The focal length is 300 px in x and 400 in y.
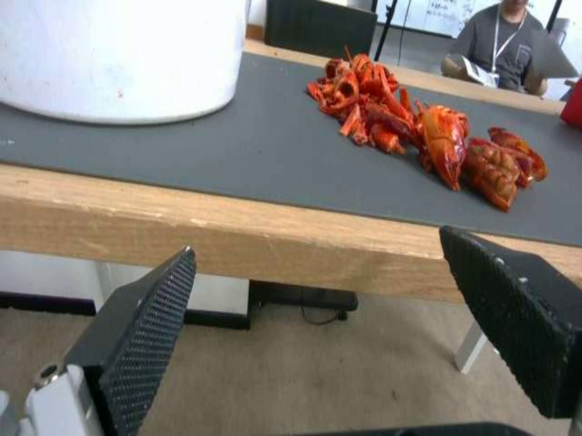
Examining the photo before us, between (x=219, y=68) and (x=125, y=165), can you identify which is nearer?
(x=125, y=165)

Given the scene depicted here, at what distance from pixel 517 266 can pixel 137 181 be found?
14.9cm

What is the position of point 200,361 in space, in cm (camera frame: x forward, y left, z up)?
(93.0, 28.6, -33.2)

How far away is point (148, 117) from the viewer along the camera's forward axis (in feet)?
0.613

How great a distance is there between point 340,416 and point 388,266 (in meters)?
0.860

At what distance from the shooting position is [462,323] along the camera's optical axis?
1212 mm

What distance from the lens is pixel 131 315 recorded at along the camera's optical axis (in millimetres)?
78

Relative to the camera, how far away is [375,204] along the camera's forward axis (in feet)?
0.517

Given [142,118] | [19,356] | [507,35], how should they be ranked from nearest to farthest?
[142,118] < [19,356] < [507,35]

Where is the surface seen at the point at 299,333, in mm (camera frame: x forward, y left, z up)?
(1057, -33, -302)

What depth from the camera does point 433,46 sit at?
2.622m

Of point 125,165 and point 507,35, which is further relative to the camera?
point 507,35

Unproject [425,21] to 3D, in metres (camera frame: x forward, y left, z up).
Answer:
(2.415, -1.114, 1.245)

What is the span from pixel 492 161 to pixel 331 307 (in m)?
0.996

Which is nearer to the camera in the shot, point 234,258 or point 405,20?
point 234,258

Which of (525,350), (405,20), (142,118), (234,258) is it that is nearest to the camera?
(525,350)

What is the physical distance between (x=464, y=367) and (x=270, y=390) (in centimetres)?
68.7

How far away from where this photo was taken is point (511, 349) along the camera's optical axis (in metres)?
0.079

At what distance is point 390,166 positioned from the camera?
0.203m

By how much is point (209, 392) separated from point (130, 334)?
2.927 ft

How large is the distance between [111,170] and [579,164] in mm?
420

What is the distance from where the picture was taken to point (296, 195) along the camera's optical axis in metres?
0.151

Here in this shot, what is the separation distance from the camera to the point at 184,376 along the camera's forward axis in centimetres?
88.8
